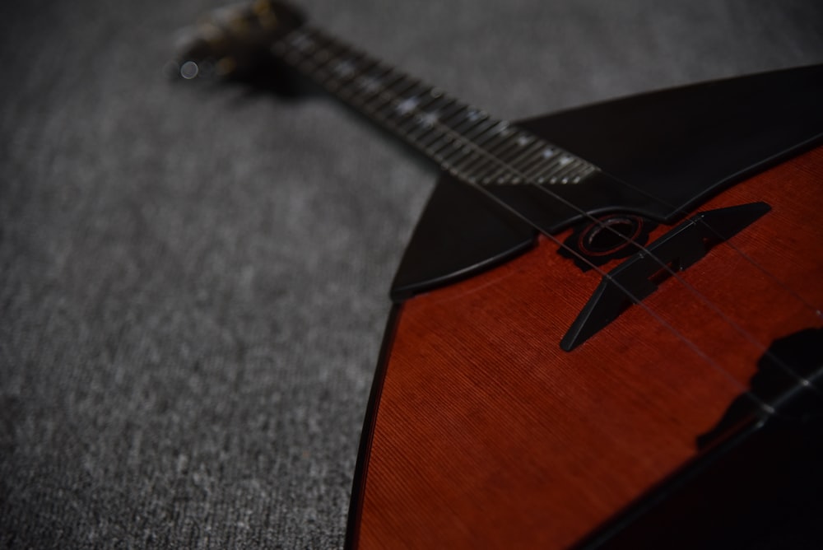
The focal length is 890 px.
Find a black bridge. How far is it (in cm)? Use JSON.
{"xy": [657, 267], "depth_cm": 38.5}
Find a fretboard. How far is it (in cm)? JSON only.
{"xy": [429, 117], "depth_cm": 52.4}
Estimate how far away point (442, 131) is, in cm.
50.9
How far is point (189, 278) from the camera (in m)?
0.536
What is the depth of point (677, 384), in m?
0.352
